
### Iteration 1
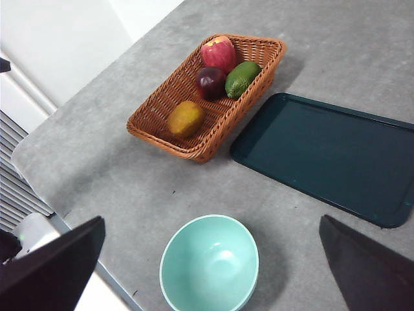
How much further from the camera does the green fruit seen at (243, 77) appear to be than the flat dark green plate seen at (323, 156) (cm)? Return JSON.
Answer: {"result_cm": 8.3}
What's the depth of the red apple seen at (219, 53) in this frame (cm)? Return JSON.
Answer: {"result_cm": 55.9}
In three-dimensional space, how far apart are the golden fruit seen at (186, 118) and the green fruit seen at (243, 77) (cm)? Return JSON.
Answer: {"result_cm": 12.2}

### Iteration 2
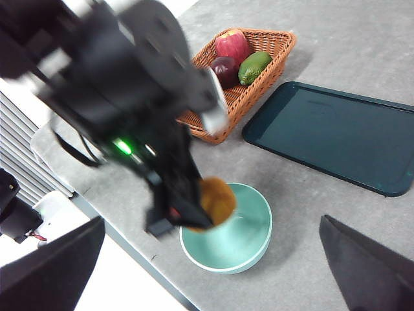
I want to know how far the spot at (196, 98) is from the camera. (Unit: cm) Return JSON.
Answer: {"result_cm": 21.8}
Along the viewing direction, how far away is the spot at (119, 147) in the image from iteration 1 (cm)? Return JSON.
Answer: {"result_cm": 59.8}

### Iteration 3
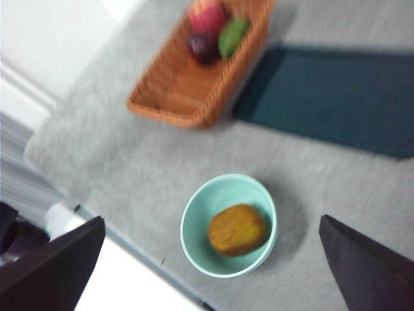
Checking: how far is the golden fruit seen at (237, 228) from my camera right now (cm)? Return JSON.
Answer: {"result_cm": 33.8}
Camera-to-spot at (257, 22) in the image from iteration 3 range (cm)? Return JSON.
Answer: {"result_cm": 47.1}
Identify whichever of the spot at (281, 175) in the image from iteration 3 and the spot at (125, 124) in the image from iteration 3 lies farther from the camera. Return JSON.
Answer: {"result": "spot at (125, 124) in the image from iteration 3"}
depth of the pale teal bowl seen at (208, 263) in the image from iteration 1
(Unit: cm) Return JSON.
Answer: {"result_cm": 38.7}
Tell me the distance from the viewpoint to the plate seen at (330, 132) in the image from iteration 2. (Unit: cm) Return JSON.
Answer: {"result_cm": 46.5}
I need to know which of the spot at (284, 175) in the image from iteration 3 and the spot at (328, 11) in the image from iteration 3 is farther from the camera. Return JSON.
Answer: {"result": "spot at (328, 11) in the image from iteration 3"}
